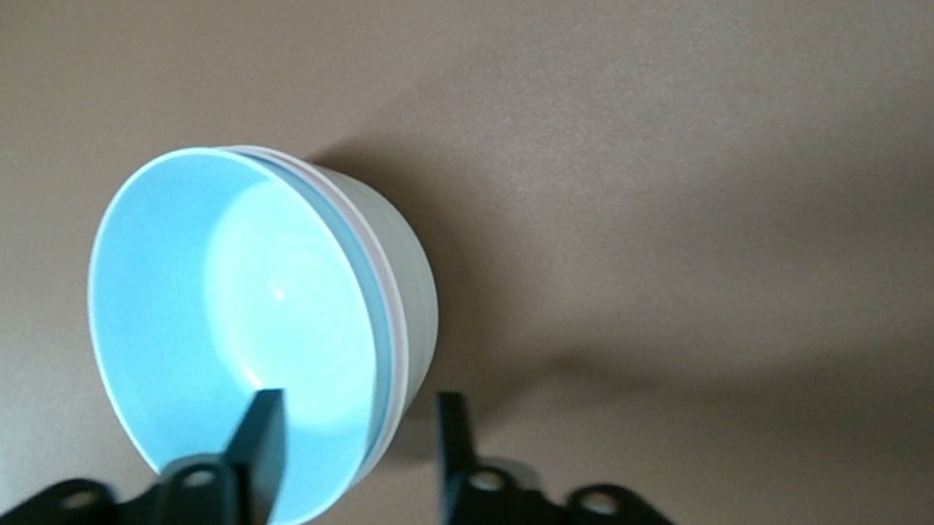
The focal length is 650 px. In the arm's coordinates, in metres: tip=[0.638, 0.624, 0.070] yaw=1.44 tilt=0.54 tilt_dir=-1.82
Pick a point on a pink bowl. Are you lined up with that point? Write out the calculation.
Pink bowl: pixel (397, 324)
Spot straight below the gripper: (482, 348)
Gap right in the picture ≈ -0.008 m
Gap up in the picture ≈ 0.018 m
Picture right, in the arm's axes = (cos(yaw), sin(yaw)) = (cos(1.44), sin(1.44)) = (0.130, 0.991)
Picture up, in the arm's axes = (-sin(yaw), cos(yaw)) = (-0.991, 0.130)
Move = gap right × picture right + gap up × picture up = -0.008 × (0.130, 0.991) + 0.018 × (-0.991, 0.130) = (-0.019, -0.006) m
New position = tip + move = (0.638, 0.624) + (-0.019, -0.006) = (0.619, 0.618) m
Distance to move = √((-0.019)² + (-0.006)²) = 0.01992 m
Lined up (within 0.02 m)? 0.01992 < 0.02, so yes
